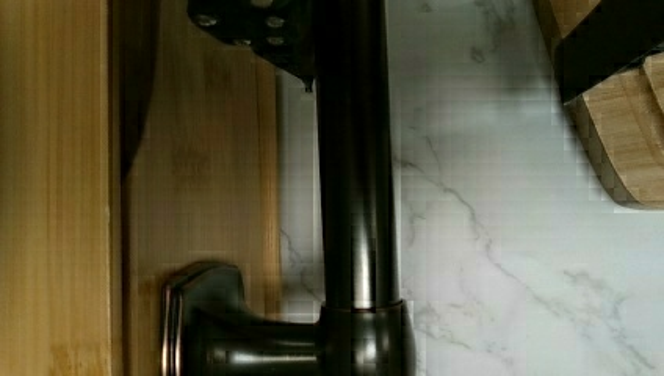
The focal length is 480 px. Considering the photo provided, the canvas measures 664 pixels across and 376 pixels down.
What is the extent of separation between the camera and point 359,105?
0.13 m

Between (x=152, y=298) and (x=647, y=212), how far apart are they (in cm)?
19.7

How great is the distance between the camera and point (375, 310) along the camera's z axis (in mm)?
132

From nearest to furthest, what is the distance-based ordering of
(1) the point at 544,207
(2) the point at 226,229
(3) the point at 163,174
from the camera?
(3) the point at 163,174
(2) the point at 226,229
(1) the point at 544,207

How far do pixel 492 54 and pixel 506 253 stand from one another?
9.0 cm

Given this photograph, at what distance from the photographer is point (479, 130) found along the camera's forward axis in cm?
21.9

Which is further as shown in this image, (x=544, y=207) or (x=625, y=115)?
(x=544, y=207)

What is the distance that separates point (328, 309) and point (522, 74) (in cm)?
14.5

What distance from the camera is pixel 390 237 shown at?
0.14 m

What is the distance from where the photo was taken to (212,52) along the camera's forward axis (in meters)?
0.17

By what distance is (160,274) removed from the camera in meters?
0.13

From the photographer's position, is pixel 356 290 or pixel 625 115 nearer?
pixel 356 290

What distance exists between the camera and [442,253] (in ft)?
0.72

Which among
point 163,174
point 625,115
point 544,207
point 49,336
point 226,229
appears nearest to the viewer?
point 49,336

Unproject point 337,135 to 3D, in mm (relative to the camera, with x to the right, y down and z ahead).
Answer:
(0, -13, 135)

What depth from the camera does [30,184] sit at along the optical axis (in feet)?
0.33

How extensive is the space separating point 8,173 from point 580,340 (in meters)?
0.21

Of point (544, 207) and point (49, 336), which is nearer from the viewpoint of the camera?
point (49, 336)

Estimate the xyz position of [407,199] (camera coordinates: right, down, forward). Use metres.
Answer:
(0.032, 0.008, 0.224)

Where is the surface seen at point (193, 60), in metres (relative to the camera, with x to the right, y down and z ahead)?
(-0.045, -0.038, 0.151)

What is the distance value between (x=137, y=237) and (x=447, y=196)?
0.14m

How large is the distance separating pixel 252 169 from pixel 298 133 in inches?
1.75

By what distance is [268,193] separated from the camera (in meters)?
0.21
